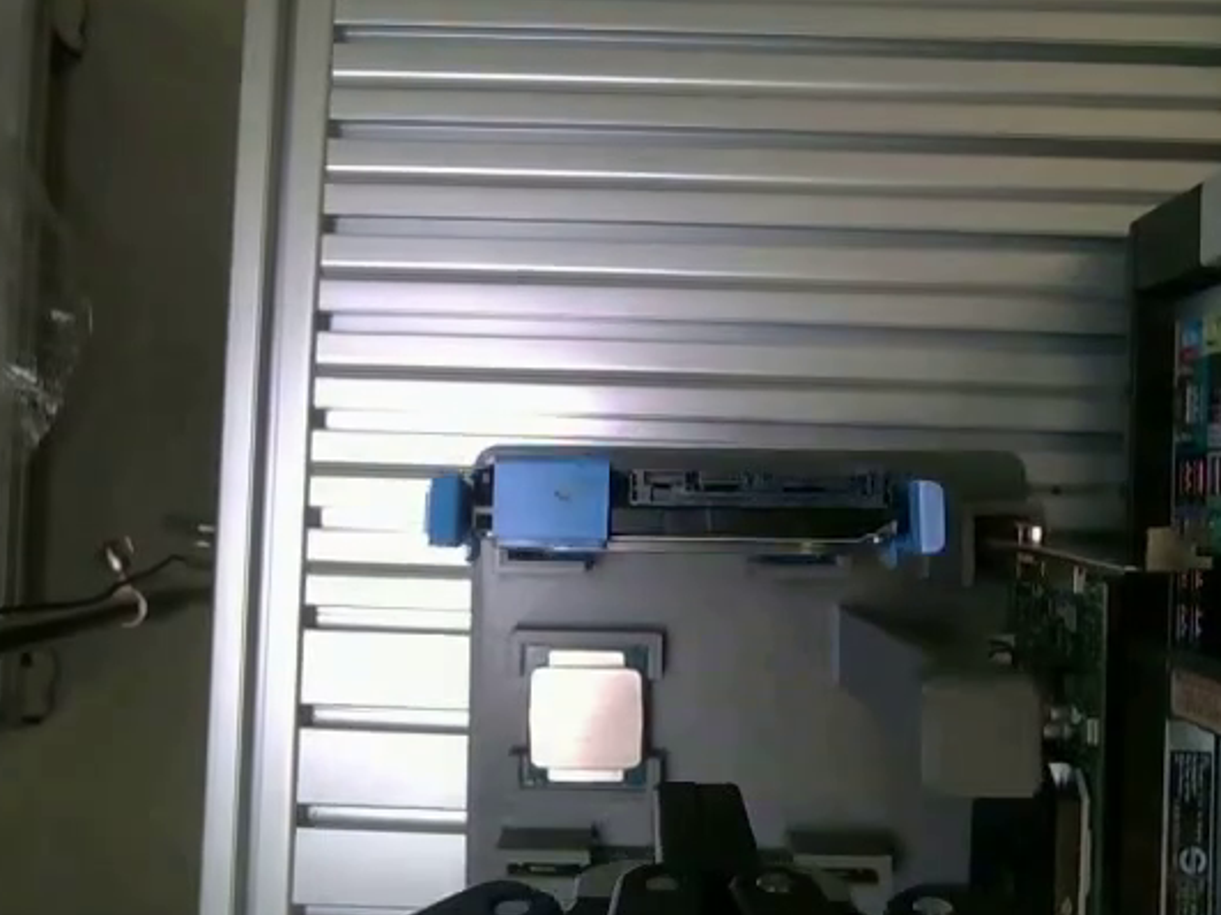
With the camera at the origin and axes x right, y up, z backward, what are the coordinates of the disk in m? [0.013, -0.009, -0.203]
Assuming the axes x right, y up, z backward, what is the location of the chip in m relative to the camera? [-0.014, -0.095, -0.333]
